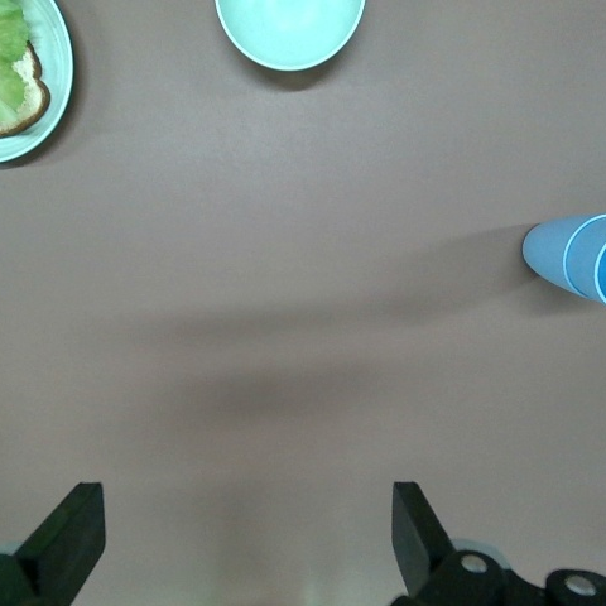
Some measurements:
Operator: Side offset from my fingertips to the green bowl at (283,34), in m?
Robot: Right 0.013 metres
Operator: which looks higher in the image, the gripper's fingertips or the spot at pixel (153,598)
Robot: The gripper's fingertips
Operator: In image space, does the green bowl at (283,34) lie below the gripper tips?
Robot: No
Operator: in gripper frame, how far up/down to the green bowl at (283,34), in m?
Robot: Up 0.297 metres
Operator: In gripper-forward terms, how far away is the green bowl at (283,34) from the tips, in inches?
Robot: About 13.0 inches
